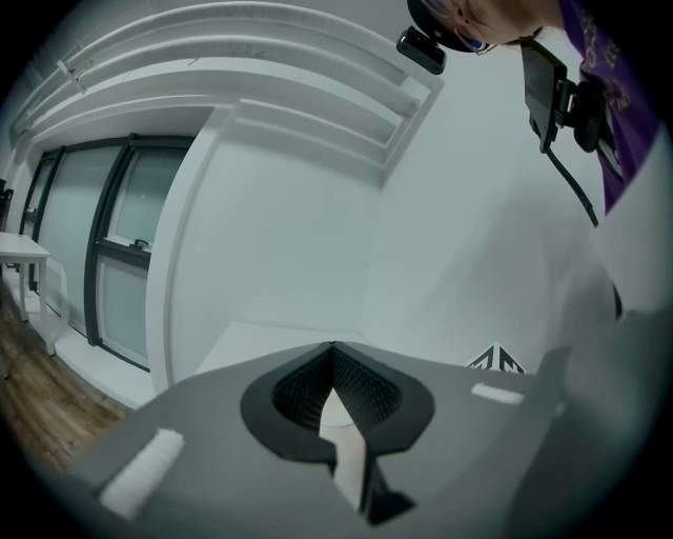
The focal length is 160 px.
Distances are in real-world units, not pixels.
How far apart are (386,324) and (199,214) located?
0.959 m

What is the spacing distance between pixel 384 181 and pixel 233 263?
3.065ft

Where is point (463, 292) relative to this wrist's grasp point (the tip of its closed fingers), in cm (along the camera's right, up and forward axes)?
(34.3, -1.3, 25.5)

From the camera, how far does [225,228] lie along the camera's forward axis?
2.014ft

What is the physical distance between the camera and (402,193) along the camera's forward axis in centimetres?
70.1

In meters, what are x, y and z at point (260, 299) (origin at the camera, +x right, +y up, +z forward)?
(-0.339, -0.143, 0.669)

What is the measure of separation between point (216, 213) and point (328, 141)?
71.1 cm

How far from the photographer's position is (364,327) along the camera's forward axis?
76.1 cm

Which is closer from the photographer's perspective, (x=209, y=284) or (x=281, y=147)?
(x=209, y=284)

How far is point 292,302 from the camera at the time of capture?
2.353ft

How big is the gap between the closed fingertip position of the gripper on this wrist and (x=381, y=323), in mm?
606

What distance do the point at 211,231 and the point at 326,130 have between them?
2.743ft

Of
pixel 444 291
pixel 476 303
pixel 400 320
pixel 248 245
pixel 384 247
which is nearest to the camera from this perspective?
pixel 476 303

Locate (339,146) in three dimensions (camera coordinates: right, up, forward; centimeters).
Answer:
(2.1, 70.3, 79.1)

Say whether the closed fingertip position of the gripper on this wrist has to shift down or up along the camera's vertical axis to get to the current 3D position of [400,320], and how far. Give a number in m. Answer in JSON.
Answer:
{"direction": "down", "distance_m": 0.146}

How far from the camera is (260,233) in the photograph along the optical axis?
66.6 cm

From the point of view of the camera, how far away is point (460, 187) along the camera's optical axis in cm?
41.3

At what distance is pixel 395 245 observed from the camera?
2.231 ft

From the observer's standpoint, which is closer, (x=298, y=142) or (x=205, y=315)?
(x=205, y=315)

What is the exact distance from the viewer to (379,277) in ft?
2.461

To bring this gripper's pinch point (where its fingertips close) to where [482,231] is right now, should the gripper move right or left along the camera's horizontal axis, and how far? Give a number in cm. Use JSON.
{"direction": "right", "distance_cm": 39.2}

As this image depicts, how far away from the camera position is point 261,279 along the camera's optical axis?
2.198 feet

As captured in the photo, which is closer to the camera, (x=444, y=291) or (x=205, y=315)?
(x=444, y=291)

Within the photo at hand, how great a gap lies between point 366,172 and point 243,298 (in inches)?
37.14

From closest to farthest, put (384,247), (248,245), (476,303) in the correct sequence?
(476,303), (248,245), (384,247)

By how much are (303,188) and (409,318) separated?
2.423 feet

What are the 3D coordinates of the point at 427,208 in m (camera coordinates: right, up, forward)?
(0.354, 0.227, 0.542)
